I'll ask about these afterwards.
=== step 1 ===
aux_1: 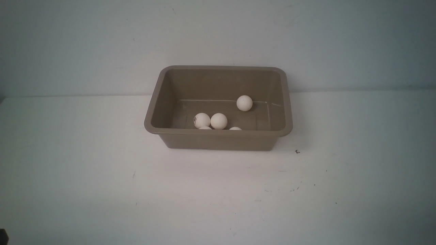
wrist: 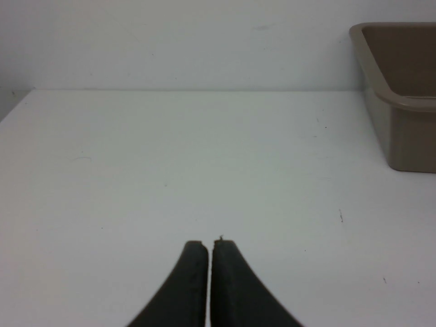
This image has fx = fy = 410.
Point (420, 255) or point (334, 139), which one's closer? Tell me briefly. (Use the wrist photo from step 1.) Point (420, 255) is closer to the camera.
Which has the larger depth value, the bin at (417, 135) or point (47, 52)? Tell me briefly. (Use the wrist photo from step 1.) Point (47, 52) is further.
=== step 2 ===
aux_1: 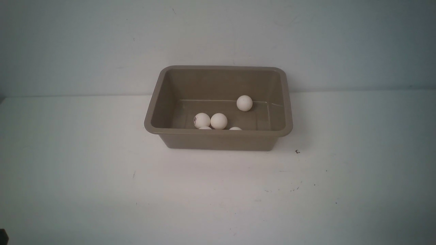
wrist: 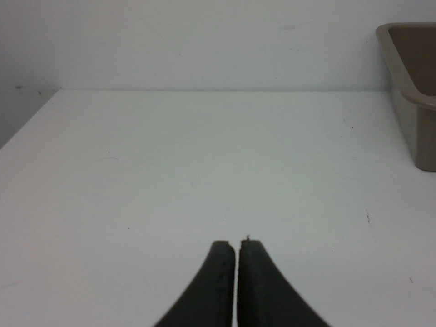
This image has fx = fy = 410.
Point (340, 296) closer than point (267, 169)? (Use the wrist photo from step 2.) Yes
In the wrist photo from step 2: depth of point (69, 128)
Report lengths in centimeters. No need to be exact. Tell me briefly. It's 52 centimeters away.
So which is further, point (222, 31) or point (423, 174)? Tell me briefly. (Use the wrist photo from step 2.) Point (222, 31) is the more distant one.
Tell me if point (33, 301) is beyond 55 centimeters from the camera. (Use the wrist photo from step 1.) No
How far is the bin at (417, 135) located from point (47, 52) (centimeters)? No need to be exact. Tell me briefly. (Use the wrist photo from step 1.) Around 47 centimeters, point to point.
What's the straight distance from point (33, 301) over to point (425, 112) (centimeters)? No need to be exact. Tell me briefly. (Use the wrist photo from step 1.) roughly 35 centimeters
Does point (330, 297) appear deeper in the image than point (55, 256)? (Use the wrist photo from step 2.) No
